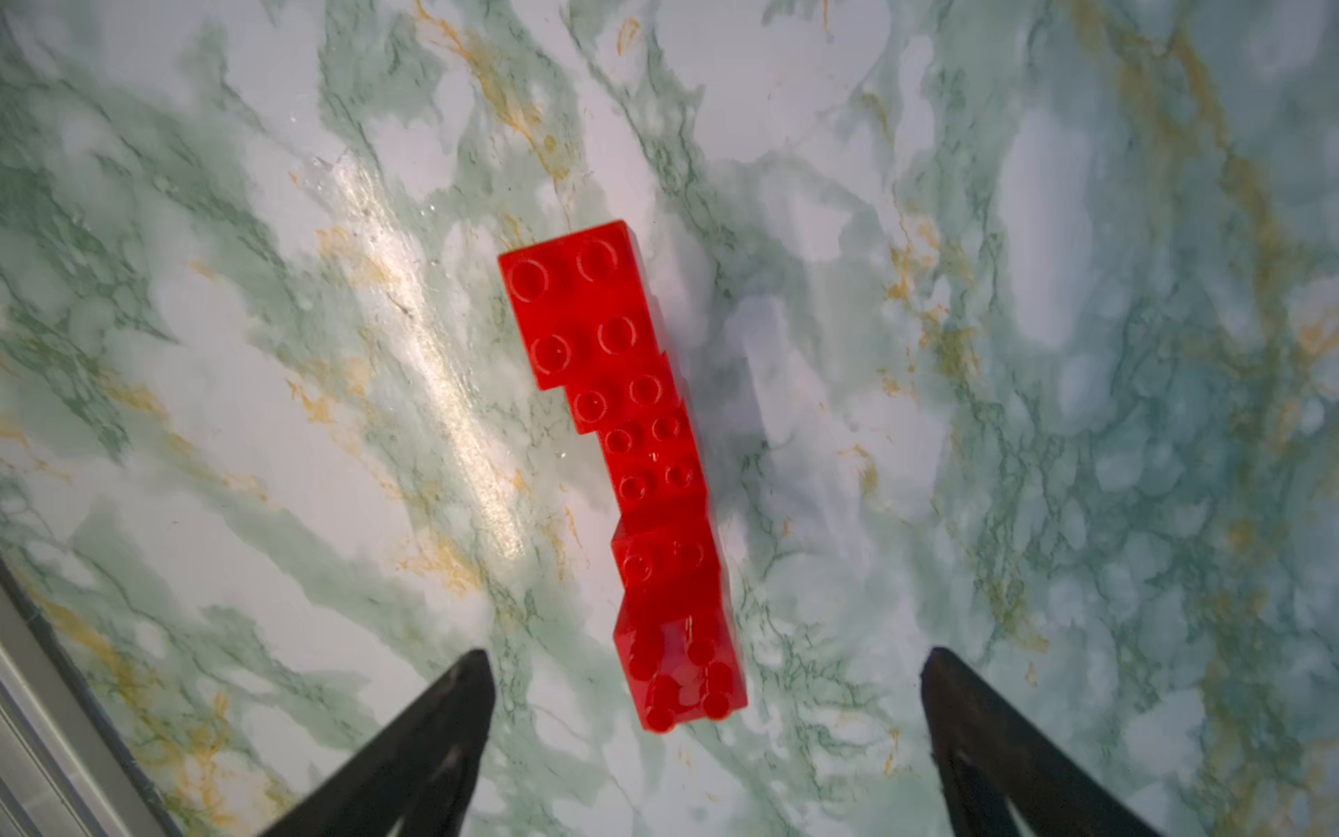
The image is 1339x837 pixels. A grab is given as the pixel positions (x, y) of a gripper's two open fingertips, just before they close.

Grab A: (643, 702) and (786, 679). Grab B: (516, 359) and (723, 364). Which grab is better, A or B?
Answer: B

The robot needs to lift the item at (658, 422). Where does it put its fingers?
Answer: [[582, 473], [729, 434]]

